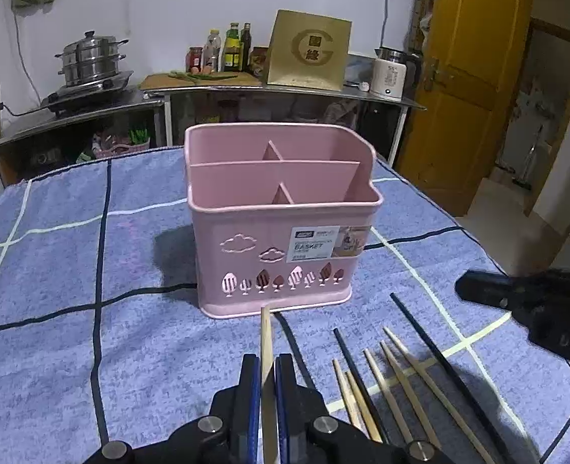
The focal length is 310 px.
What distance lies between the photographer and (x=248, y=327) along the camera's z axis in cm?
25.0

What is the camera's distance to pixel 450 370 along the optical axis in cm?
23.1

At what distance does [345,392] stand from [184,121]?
1.39 m

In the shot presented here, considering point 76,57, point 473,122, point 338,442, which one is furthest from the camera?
point 473,122

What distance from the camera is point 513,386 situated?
22.2 centimetres

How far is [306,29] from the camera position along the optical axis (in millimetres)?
969

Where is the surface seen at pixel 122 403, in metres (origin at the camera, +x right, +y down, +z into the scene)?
(-0.119, 0.121, 0.178)

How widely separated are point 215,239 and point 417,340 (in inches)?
8.00

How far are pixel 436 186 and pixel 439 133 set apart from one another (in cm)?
36.5

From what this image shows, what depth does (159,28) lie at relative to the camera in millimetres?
1153

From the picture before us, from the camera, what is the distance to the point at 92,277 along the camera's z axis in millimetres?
273

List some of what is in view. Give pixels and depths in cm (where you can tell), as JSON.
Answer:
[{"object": "yellow door", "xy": [470, 71], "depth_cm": 129.5}, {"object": "counter", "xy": [223, 86], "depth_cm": 100.9}, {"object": "steel steamer pot", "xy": [92, 61], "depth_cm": 89.1}, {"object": "blue checked tablecloth", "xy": [36, 334], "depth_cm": 20.6}, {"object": "light wooden chopstick", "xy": [267, 334]}, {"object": "pink utensil basket", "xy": [281, 228], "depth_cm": 22.3}]

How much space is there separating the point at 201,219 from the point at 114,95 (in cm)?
104.4

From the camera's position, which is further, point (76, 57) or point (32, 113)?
point (32, 113)

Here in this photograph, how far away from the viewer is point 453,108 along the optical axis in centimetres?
141.5

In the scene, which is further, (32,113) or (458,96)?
(458,96)

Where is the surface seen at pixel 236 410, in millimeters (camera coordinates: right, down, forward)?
(-14, 50, 77)

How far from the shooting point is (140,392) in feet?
0.62
